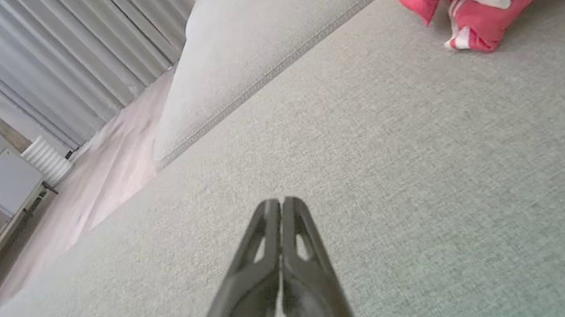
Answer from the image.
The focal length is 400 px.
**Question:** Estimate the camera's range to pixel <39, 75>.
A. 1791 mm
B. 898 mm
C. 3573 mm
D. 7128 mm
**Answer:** C

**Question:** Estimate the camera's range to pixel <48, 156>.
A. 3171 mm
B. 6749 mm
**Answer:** A

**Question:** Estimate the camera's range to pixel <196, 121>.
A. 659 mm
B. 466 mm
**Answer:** A

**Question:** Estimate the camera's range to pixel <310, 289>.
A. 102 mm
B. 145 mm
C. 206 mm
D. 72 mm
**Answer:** D

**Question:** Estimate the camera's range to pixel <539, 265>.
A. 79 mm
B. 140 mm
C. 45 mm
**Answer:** B

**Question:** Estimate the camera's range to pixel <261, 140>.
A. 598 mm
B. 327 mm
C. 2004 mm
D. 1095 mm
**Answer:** B

